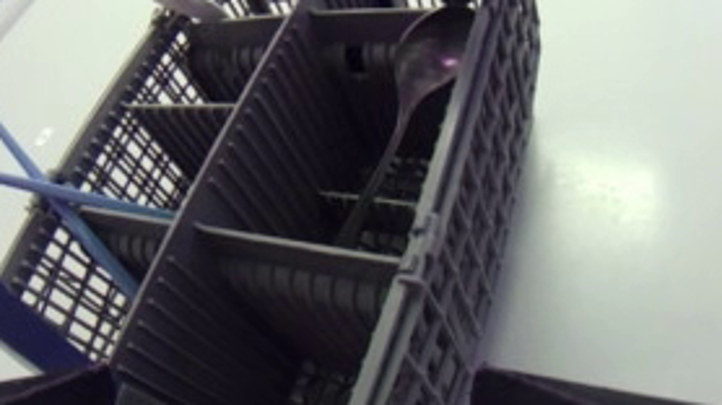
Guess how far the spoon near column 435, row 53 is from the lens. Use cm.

approx. 20.8 cm

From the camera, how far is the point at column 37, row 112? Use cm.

approx. 47.6 cm

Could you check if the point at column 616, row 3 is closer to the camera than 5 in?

no

